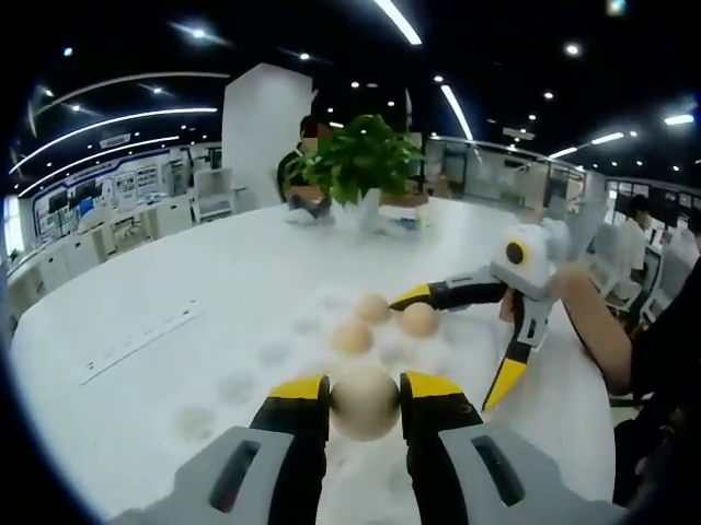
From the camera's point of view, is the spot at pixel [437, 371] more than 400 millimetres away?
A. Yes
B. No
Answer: B
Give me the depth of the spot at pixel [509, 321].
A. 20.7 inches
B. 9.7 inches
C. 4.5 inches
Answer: B
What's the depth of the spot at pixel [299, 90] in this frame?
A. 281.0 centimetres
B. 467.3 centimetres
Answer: A
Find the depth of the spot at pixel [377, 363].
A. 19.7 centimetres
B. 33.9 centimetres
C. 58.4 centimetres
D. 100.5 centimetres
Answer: A
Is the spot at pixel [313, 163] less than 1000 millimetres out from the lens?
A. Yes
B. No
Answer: A
